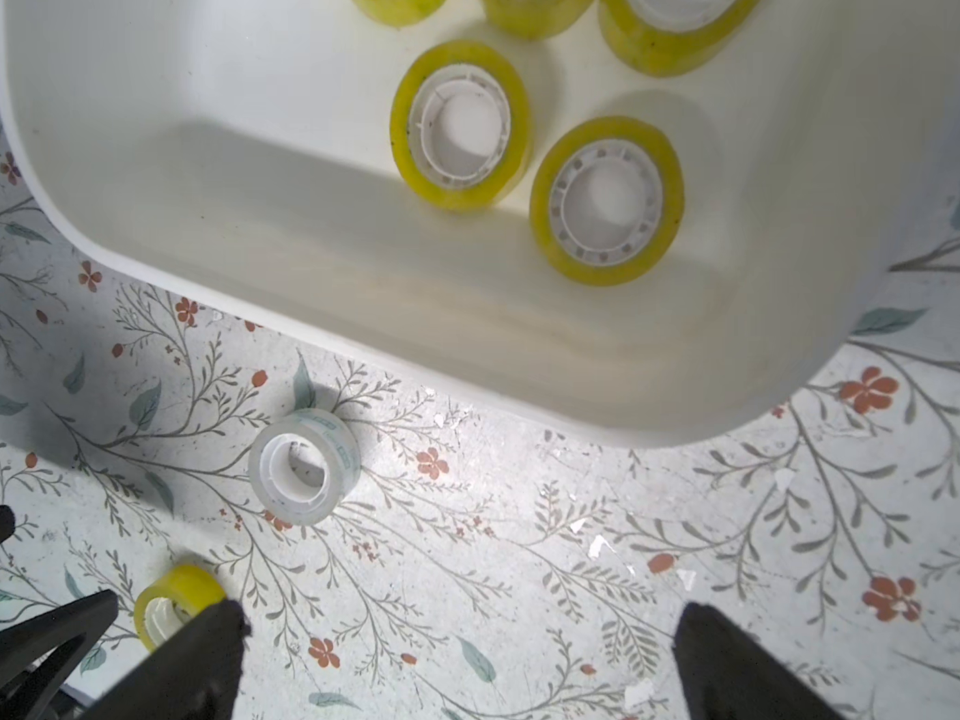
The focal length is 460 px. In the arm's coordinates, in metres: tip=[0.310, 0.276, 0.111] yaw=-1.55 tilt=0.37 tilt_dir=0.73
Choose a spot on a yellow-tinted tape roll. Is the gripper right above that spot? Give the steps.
Yellow-tinted tape roll: at (618, 143)
Spot straight below the gripper: (529, 450)
Error right in the picture ≈ 0.027 m
Error up in the picture ≈ 0.105 m
Picture right, in the arm's axes = (cos(yaw), sin(yaw)) = (cos(-1.55), sin(-1.55)) = (0.021, -1.000)
Picture up, in the arm's axes = (-sin(yaw), cos(yaw)) = (1.000, 0.021)
Move = error right * picture right + error up * picture up = 0.027 * (0.021, -1.000) + 0.105 * (1.000, 0.021) = (0.106, -0.025) m
New position = tip + move = (0.310, 0.276) + (0.106, -0.025) = (0.416, 0.251) m
Length of the move = sqrt(0.106^2 + (-0.025)^2) = 0.109 m
Lined up (within 0.02 m)? 0.109 >= 0.02, so no
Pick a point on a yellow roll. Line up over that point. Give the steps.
Yellow roll: at (664, 35)
Spot straight below the gripper: (529, 450)
Error right in the picture ≈ 0.039 m
Error up in the picture ≈ 0.132 m
Picture right, in the arm's axes = (cos(yaw), sin(yaw)) = (cos(-1.55), sin(-1.55)) = (0.021, -1.000)
Picture up, in the arm's axes = (-sin(yaw), cos(yaw)) = (1.000, 0.021)
Move = error right * picture right + error up * picture up = 0.039 * (0.021, -1.000) + 0.132 * (1.000, 0.021) = (0.133, -0.036) m
New position = tip + move = (0.310, 0.276) + (0.133, -0.036) = (0.443, 0.240) m
Length of the move = sqrt(0.133^2 + (-0.036)^2) = 0.138 m
Already lined up (within 0.02 m)? 0.138 >= 0.02, so no
